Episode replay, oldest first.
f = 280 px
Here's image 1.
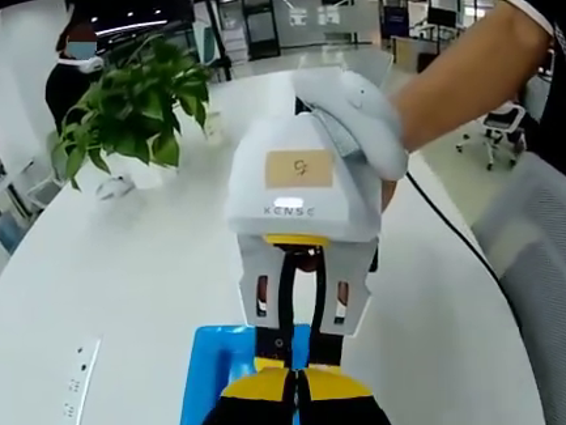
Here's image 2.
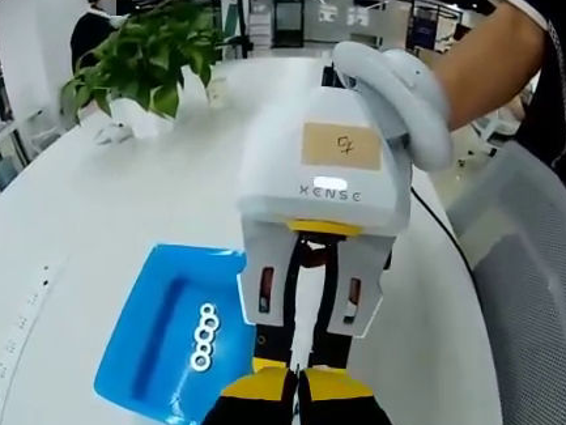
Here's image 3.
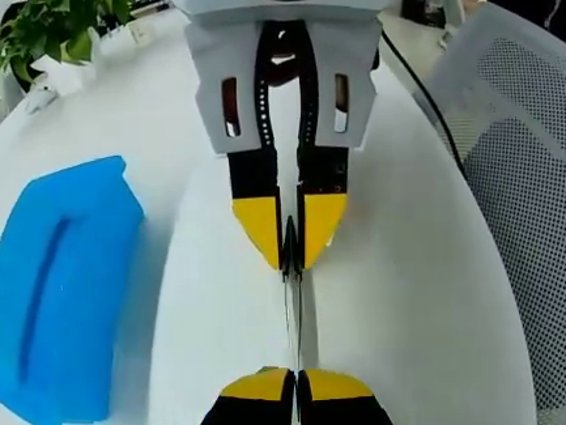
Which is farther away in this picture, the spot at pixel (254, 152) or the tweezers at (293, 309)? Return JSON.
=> {"answer": "tweezers at (293, 309)"}
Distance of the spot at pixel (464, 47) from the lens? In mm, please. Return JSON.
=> {"answer_mm": 215}
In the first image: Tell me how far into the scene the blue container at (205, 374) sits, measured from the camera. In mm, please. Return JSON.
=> {"answer_mm": 235}
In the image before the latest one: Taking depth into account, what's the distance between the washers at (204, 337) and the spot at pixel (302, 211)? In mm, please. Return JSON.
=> {"answer_mm": 214}
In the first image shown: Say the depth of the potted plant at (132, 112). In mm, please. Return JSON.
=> {"answer_mm": 461}
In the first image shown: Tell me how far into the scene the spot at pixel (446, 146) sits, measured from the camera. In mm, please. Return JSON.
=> {"answer_mm": 2044}
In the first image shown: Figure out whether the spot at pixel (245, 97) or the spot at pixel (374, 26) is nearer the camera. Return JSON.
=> {"answer": "spot at pixel (245, 97)"}
